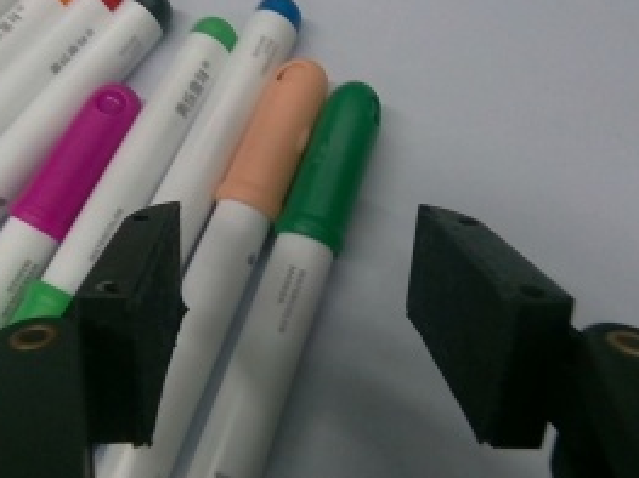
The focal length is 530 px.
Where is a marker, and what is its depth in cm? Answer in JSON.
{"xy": [224, 469], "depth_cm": 10.9}
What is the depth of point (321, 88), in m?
0.148
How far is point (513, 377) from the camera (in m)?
0.069
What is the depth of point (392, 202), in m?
0.142
